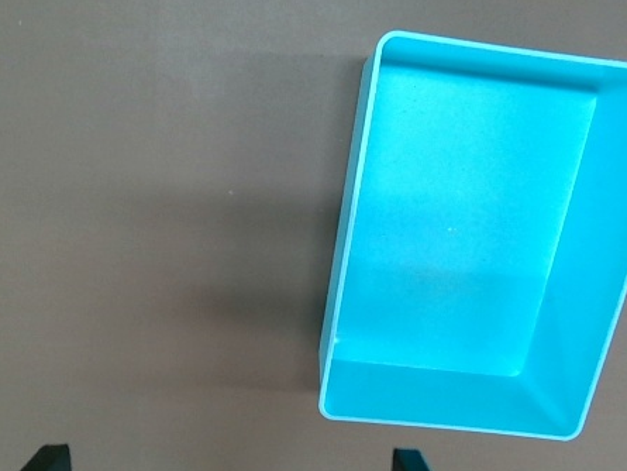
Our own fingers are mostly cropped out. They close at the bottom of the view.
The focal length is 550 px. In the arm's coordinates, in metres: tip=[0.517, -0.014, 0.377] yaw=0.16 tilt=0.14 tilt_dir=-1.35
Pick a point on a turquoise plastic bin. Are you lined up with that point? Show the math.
Turquoise plastic bin: at (505, 169)
Spot straight below the gripper: (253, 225)
Error right in the picture ≈ 0.241 m
Error up in the picture ≈ 0.051 m
Picture right, in the arm's axes = (cos(yaw), sin(yaw)) = (cos(0.16), sin(0.16)) = (0.987, 0.159)
Picture up, in the arm's axes = (-sin(yaw), cos(yaw)) = (-0.159, 0.987)
Move = error right · picture right + error up · picture up = 0.241 · (0.987, 0.159) + 0.051 · (-0.159, 0.987) = (0.230, 0.089) m
Goal = tip + move = (0.517, -0.014) + (0.230, 0.089) = (0.747, 0.075) m
Length of the move = √(0.230² + 0.089²) = 0.247 m
Lined up (within 0.02 m)? 0.247 ≥ 0.02, so no
